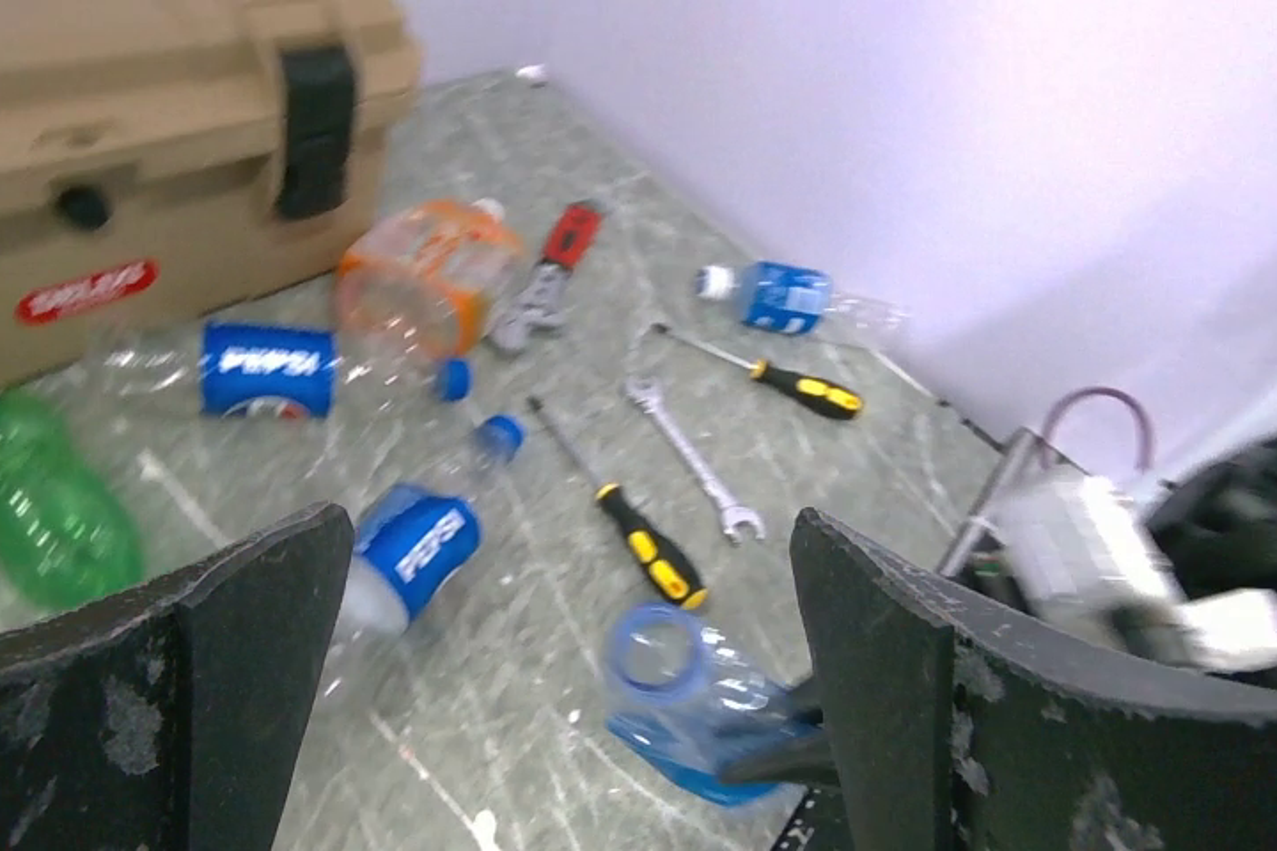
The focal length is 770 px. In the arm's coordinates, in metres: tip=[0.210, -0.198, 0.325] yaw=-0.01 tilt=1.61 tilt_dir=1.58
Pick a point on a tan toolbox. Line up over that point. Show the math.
Tan toolbox: pixel (117, 151)
Where the gripper would land: below the image
Error right in the image ≈ -0.199 m
Error up in the image ≈ 0.258 m
Image right, in the arm's axes = (cos(yaw), sin(yaw)) = (cos(-0.01), sin(-0.01)) = (1.000, -0.010)
Image up, in the arm's axes = (-sin(yaw), cos(yaw)) = (0.010, 1.000)
Move = error right × image right + error up × image up = -0.199 × (1.000, -0.010) + 0.258 × (0.010, 1.000) = (-0.196, 0.260) m
Goal = tip + move = (0.210, -0.198) + (-0.196, 0.260) = (0.014, 0.062) m
Distance to move = √((-0.196)² + 0.260²) = 0.326 m
Lined up before moving (within 0.02 m)? 0.326 ≥ 0.02, so no
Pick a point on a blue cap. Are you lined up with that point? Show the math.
Blue cap: pixel (453, 382)
Where the gripper would land: below the image
Error right in the image ≈ -0.012 m
Error up in the image ≈ 0.297 m
Image right, in the arm's axes = (cos(yaw), sin(yaw)) = (cos(-0.01), sin(-0.01)) = (1.000, -0.010)
Image up, in the arm's axes = (-sin(yaw), cos(yaw)) = (0.010, 1.000)
Move = error right × image right + error up × image up = -0.012 × (1.000, -0.010) + 0.297 × (0.010, 1.000) = (-0.009, 0.297) m
Goal = tip + move = (0.210, -0.198) + (-0.009, 0.297) = (0.201, 0.099) m
Distance to move = √((-0.009)² + 0.297²) = 0.297 m
Lined up (within 0.02 m)? 0.297 ≥ 0.02, so no
